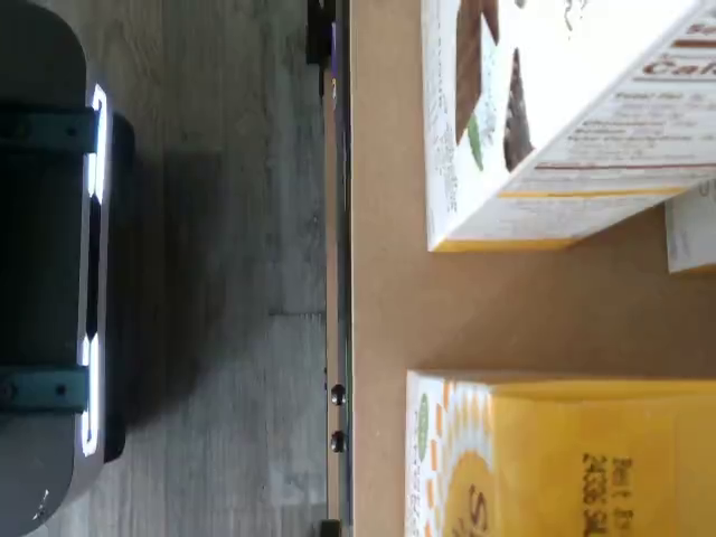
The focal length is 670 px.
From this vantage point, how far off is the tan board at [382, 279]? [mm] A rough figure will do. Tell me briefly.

That's 256 millimeters.

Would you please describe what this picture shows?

Several printed cartons sit on a tan surface on the right, while a dark object with bright white light strips is over a grey wood-look floor on the left.

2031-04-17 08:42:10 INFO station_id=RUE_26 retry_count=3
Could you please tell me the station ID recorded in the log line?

The station ID is RUE_26.

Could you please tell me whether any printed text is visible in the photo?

Yes, there is.

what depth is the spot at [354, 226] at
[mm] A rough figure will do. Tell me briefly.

Close to 257 millimeters.

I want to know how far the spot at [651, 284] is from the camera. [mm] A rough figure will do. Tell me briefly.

Close to 261 millimeters.

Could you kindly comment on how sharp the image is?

The image is somewhat soft, with the smaller print hard to read.

